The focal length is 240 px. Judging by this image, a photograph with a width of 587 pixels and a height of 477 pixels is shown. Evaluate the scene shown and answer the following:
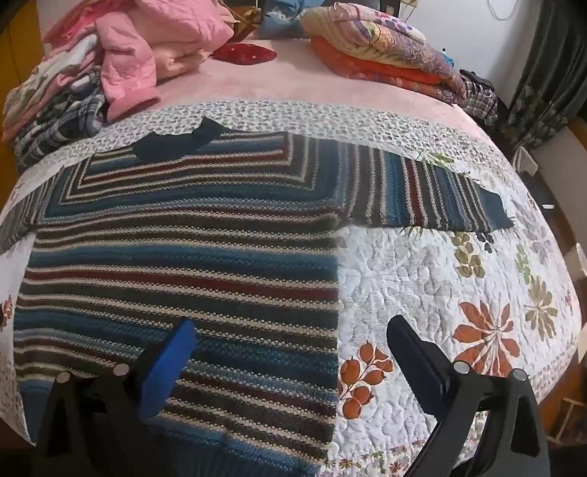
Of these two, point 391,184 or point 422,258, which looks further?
point 391,184

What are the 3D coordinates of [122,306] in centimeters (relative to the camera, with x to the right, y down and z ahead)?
(-19.8, 7.7, 21.7)

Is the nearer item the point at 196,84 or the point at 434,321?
the point at 434,321

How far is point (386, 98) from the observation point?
0.569 m

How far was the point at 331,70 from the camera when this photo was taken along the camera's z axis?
663 millimetres

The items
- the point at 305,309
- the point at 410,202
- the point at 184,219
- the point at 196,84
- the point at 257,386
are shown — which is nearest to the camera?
the point at 257,386

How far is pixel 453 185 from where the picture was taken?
1.205 ft

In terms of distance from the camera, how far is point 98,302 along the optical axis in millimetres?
214

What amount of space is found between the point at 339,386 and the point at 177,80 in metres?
0.877

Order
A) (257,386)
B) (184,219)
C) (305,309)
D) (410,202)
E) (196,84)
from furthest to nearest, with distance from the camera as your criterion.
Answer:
1. (196,84)
2. (410,202)
3. (184,219)
4. (305,309)
5. (257,386)

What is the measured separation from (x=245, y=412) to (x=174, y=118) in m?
0.540

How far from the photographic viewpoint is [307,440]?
164 mm

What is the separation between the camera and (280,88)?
545 millimetres

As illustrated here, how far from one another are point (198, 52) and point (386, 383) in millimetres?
1041

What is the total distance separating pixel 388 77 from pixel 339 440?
36.48 inches

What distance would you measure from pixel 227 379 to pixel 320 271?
5.84 inches

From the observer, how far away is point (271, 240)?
0.915ft

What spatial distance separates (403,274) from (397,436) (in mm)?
195

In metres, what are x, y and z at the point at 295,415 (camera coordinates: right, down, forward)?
(0.003, 0.164, 0.178)

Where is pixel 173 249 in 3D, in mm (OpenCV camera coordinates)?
(-144, 13, 263)

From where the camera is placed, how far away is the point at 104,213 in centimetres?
28.5

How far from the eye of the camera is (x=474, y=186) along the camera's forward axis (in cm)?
38.0

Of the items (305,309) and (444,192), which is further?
(444,192)
